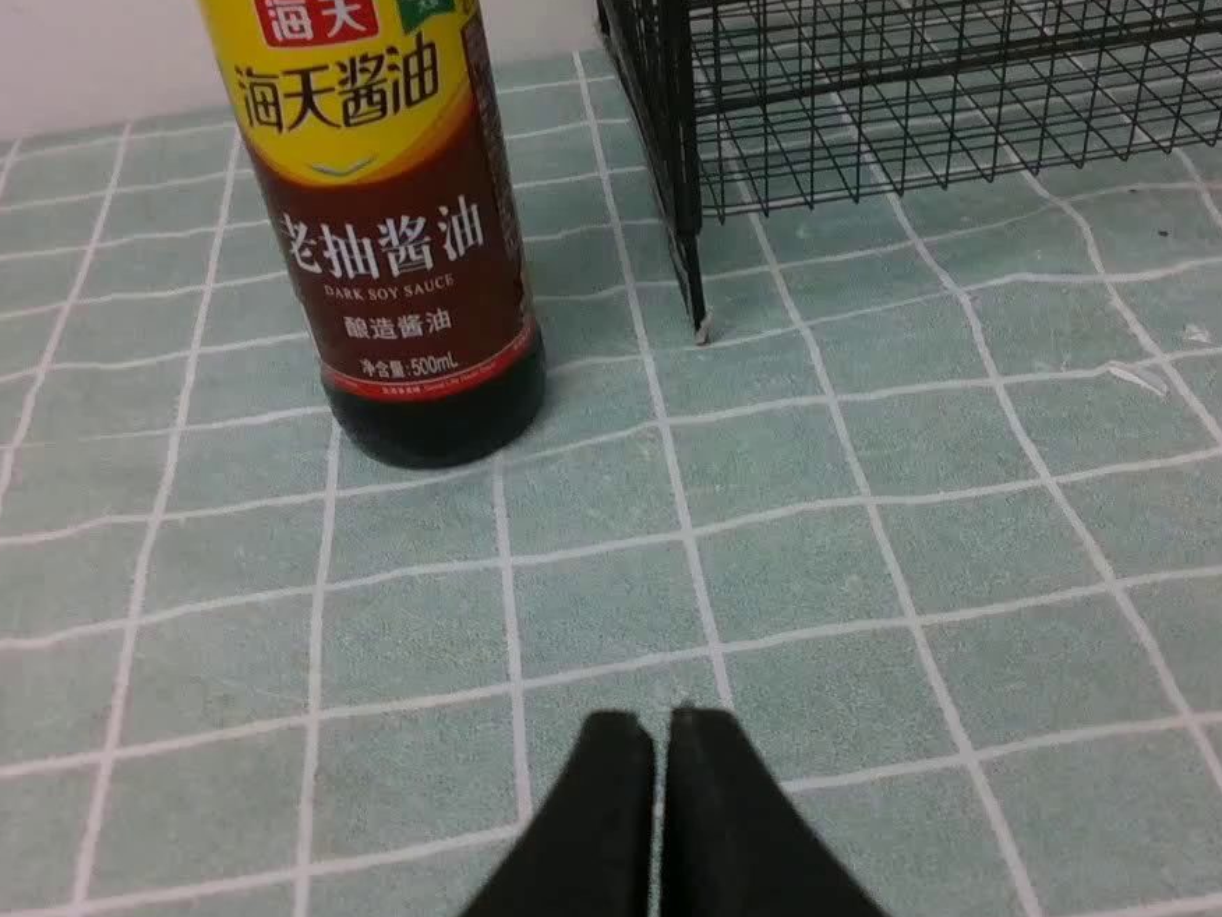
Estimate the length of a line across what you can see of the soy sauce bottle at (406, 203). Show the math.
True size ≈ 5.7 cm
Edges: (274, 227), (510, 185)
Size in the image = √((510 − 274)² + (227 − 185)²) = 240 px
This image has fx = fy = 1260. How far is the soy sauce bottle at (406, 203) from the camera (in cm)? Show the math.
Distance from the camera = focal length × true size / size in the image = 1260 × 5.7 / 240 = 29.9 cm
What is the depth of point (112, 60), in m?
0.51
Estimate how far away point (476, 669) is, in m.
0.29
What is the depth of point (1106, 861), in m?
0.24
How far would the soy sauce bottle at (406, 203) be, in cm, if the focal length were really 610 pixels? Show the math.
Distance from the camera = focal length × true size / size in the image = 610 × 5.7 / 240 = 14.5 cm
